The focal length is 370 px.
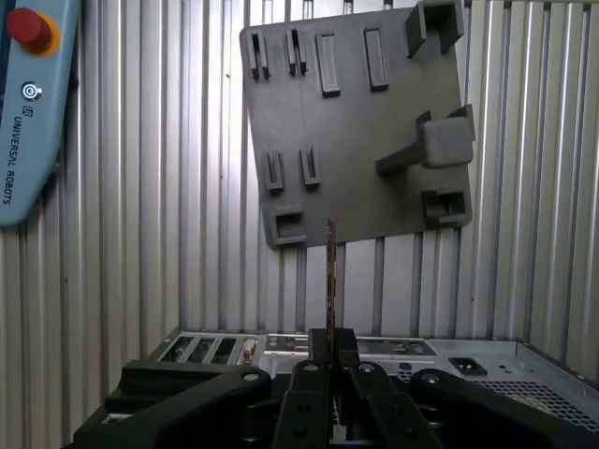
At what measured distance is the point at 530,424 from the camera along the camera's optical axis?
3.44 inches

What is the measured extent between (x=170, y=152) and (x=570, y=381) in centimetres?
40.4

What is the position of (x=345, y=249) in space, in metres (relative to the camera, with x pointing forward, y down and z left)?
(0.371, 0.021, -0.046)

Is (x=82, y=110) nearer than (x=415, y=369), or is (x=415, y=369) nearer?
(x=415, y=369)

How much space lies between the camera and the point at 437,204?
0.356m

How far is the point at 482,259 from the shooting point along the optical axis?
37.4 centimetres

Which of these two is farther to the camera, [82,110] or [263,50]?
[82,110]

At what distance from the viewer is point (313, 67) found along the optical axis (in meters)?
0.352

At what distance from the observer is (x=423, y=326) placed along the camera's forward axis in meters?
0.377

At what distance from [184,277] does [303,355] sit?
143 mm

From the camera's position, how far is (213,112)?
1.183 ft

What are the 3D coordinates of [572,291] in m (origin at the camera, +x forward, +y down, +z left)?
(0.377, 0.065, -0.281)

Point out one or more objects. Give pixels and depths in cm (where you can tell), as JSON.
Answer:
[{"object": "tray", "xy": [356, 123], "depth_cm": 35.7}, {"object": "ram", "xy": [329, 267]}, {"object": "teach pendant", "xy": [28, 104], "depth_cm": 32.4}]

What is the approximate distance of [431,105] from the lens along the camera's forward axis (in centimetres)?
35.8

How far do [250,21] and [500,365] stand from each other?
407 mm

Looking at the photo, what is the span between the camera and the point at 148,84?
0.357 m

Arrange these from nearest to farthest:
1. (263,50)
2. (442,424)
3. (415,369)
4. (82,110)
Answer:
(442,424)
(415,369)
(263,50)
(82,110)

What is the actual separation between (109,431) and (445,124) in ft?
0.733
